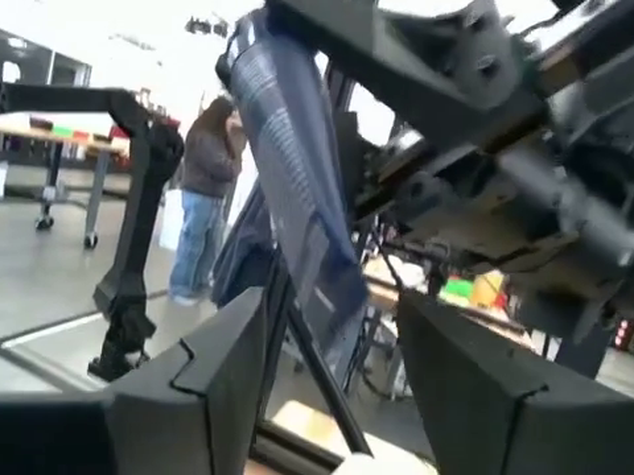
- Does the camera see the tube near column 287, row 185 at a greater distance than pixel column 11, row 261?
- Nope.
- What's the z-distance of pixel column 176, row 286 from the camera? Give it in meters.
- 3.360 meters.
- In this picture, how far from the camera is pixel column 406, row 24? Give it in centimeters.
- 14.9 centimeters.
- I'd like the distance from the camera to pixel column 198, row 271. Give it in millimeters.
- 3348 millimeters.
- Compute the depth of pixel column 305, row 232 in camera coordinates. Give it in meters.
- 0.118 meters.
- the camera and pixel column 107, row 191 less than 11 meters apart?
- Yep.
